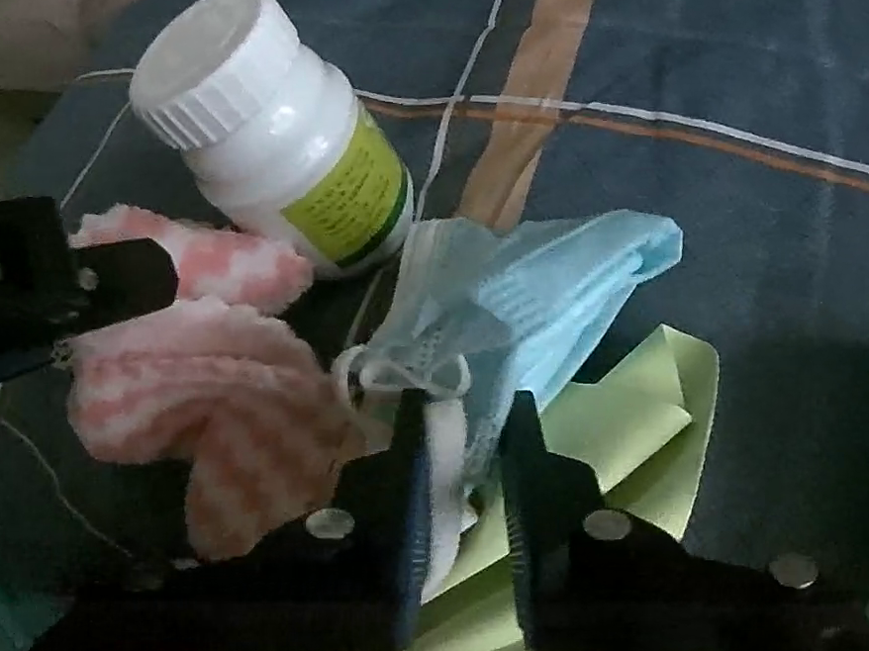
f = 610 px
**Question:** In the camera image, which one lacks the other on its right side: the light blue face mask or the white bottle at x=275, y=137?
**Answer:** the light blue face mask

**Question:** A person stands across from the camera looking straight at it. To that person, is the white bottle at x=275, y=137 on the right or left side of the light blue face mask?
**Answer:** right

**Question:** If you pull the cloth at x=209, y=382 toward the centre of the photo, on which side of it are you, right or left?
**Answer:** right

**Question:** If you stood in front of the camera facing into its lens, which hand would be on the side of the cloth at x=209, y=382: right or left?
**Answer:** right

